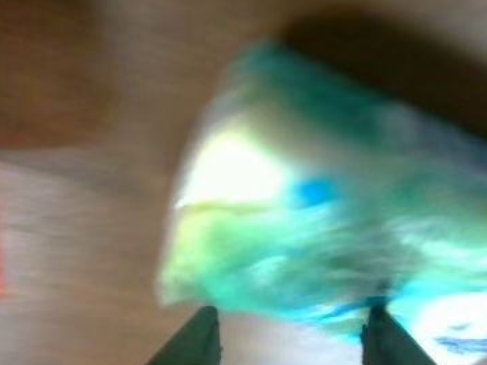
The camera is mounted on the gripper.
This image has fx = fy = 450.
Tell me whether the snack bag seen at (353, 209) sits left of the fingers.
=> No
